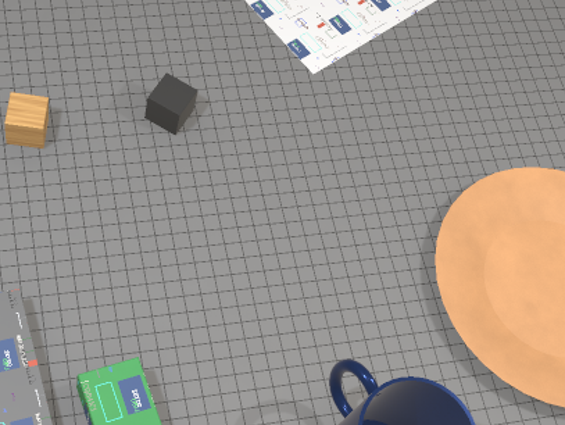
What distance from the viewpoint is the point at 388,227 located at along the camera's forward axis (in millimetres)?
856

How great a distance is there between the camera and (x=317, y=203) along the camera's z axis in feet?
2.792

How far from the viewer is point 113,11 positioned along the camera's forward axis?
90.4cm

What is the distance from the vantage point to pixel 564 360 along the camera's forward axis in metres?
0.824

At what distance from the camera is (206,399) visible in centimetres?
73.7

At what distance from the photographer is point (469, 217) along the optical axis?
86.6 cm

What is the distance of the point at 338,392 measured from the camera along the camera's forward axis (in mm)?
728
